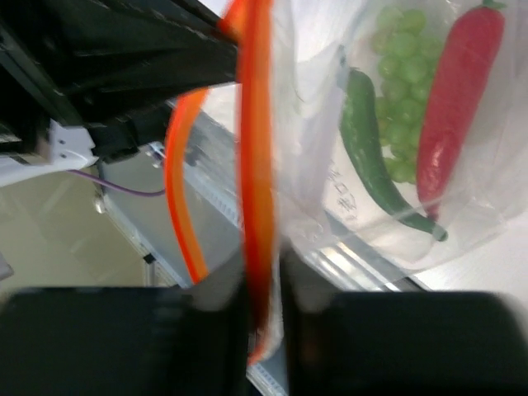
Determine the left-right offset of the slim red pepper at pixel x=473, y=40 from the fingertips. -> right 15.3 cm
Quick one: depth of the slim red pepper at pixel x=473, y=40? -> 23.4 cm
How far must the end effector move forward until its tips are level with the green pepper at pixel x=360, y=134? -> 17.5 cm
am i left of the green pepper at pixel x=360, y=134 -> yes
